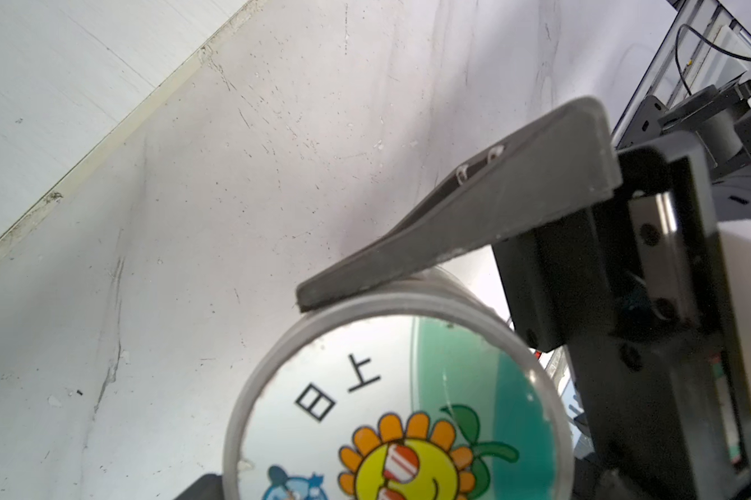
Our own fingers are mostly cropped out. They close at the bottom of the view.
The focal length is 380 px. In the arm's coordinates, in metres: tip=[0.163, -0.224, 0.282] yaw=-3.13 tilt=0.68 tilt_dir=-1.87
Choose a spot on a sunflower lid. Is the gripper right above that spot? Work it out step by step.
Sunflower lid: pixel (401, 447)
Spot straight below the gripper: (417, 496)
Error right in the picture ≈ -0.006 m
Error up in the picture ≈ 0.013 m
Picture right, in the arm's axes = (cos(yaw), sin(yaw)) = (cos(-3.13), sin(-3.13)) = (-1.000, -0.012)
Picture up, in the arm's axes = (-sin(yaw), cos(yaw)) = (0.012, -1.000)
Move = error right × picture right + error up × picture up = -0.006 × (-1.000, -0.012) + 0.013 × (0.012, -1.000) = (0.006, -0.013) m
Target = tip + move = (0.163, -0.224) + (0.006, -0.013) = (0.169, -0.237) m
Length of the move = √(0.006² + (-0.013)²) = 0.014 m
Lined up (within 0.02 m)? 0.014 < 0.02, so yes
